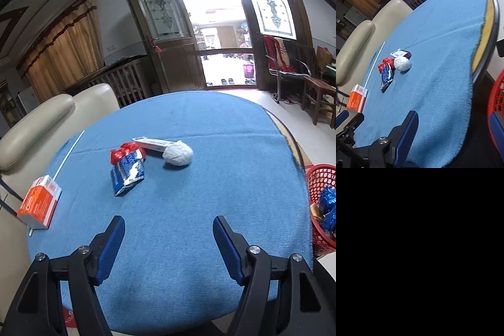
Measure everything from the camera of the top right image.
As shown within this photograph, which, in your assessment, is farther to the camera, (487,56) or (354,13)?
(354,13)

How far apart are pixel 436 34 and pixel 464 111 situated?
284 mm

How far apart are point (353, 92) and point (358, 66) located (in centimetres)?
33.6

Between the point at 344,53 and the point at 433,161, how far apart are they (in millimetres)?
890

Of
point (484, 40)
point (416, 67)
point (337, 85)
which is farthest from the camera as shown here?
point (337, 85)

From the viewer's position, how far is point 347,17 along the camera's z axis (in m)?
3.81

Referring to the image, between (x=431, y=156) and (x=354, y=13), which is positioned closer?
(x=431, y=156)

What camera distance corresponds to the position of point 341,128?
2.670ft

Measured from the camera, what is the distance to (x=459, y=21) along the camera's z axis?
349 millimetres

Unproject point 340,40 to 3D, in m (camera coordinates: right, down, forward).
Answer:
(-2.812, -1.372, 4.057)

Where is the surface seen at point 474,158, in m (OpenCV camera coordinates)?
(0.088, 0.132, 0.203)

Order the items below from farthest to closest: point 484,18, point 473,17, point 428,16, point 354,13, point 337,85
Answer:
1. point 354,13
2. point 337,85
3. point 428,16
4. point 473,17
5. point 484,18

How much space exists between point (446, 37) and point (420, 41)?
0.14m

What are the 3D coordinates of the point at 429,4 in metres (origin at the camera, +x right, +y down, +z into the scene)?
(0.034, -0.422, 0.658)

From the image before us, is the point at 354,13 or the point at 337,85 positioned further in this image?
the point at 354,13

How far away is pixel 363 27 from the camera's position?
0.91 m

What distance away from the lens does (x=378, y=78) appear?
25.27 inches

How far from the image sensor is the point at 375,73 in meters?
0.72

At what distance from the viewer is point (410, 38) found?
1.876ft

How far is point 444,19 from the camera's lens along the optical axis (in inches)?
16.72

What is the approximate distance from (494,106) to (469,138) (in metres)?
0.07

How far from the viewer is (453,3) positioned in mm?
455

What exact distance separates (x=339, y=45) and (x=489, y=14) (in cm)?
491.7
